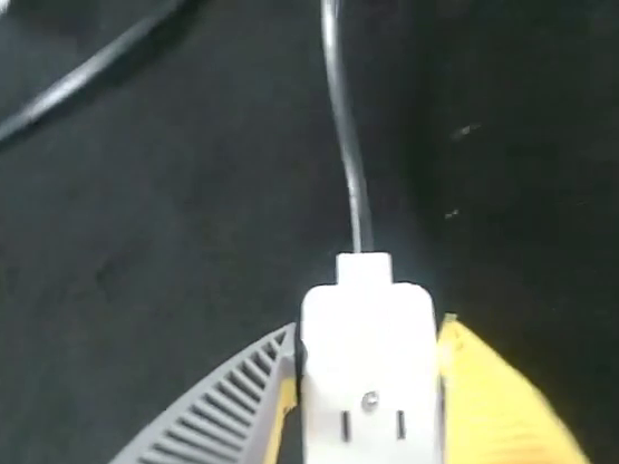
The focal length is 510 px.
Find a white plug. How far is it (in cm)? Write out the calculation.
Pixel: (370, 374)
Edge pixels: (303, 387), (437, 381)
Span in the image = sqrt((437 - 303)**2 + (387 - 381)**2) = 134 px
Actual span ~ 3.1 cm
Distance = focal length * actual span / span in the image = 510 * 3.1 / 134 = 11.8 cm
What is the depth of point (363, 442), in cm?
11.6
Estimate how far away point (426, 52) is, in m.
0.152
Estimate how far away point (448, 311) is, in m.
0.160
